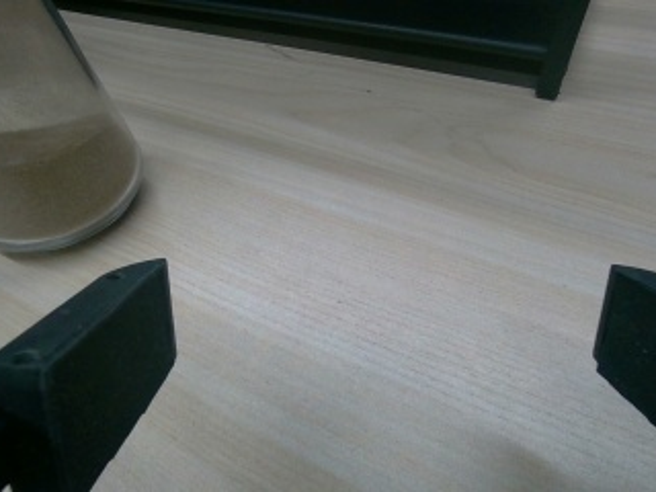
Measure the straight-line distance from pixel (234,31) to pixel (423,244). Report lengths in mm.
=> About 310 millimeters.
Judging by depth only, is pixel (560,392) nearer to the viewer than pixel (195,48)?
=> yes
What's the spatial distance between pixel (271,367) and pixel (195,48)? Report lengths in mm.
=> Around 334 millimeters.
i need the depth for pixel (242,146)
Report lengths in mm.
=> I'd estimate 297 millimeters.
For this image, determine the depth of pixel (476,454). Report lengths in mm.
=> I'd estimate 158 millimeters.
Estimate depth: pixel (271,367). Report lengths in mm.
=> About 188 millimeters from the camera.
